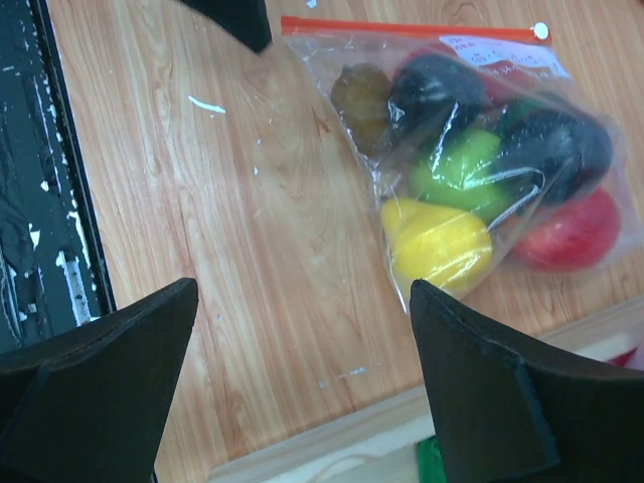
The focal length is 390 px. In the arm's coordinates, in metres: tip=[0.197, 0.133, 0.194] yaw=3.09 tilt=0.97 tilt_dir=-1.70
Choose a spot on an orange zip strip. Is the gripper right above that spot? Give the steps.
Orange zip strip: pixel (294, 25)
Where the gripper would land: (285, 283)
Offset right in the image ≈ 0.004 m
Offset up in the image ≈ 0.226 m
Image right, in the arm's axes = (cos(yaw), sin(yaw)) = (cos(3.09), sin(3.09)) = (-0.999, 0.052)
Image up, in the arm's axes = (-sin(yaw), cos(yaw)) = (-0.052, -0.999)
Move = offset right × image right + offset up × image up = 0.004 × (-0.999, 0.052) + 0.226 × (-0.052, -0.999) = (-0.016, -0.226) m
New position = tip + move = (0.197, 0.133) + (-0.016, -0.226) = (0.181, -0.093) m
Length of the move = √((-0.016)² + (-0.226)²) = 0.227 m
Lined up (within 0.02 m)? 0.227 ≥ 0.02, so no
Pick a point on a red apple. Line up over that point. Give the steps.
Red apple: pixel (578, 235)
Where the gripper would land: (285, 283)
Offset right in the image ≈ 0.206 m
Offset up in the image ≈ 0.034 m
Image right, in the arm's axes = (cos(yaw), sin(yaw)) = (cos(3.09), sin(3.09)) = (-0.999, 0.052)
Image up, in the arm's axes = (-sin(yaw), cos(yaw)) = (-0.052, -0.999)
Move = offset right × image right + offset up × image up = 0.206 × (-0.999, 0.052) + 0.034 × (-0.052, -0.999) = (-0.208, -0.023) m
New position = tip + move = (0.197, 0.133) + (-0.208, -0.023) = (-0.011, 0.110) m
Length of the move = √((-0.208)² + (-0.023)²) = 0.209 m
Lined up before moving (within 0.02 m)? 0.209 ≥ 0.02, so no
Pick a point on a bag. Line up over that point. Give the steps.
Bag: pixel (493, 165)
Where the gripper would land: (285, 283)
Offset right in the image ≈ 0.121 m
Offset up in the image ≈ 0.072 m
Image right, in the arm's axes = (cos(yaw), sin(yaw)) = (cos(3.09), sin(3.09)) = (-0.999, 0.052)
Image up, in the arm's axes = (-sin(yaw), cos(yaw)) = (-0.052, -0.999)
Move = offset right × image right + offset up × image up = 0.121 × (-0.999, 0.052) + 0.072 × (-0.052, -0.999) = (-0.125, -0.066) m
New position = tip + move = (0.197, 0.133) + (-0.125, -0.066) = (0.072, 0.067) m
Length of the move = √((-0.125)² + (-0.066)²) = 0.141 m
Lined up before moving (within 0.02 m)? 0.141 ≥ 0.02, so no
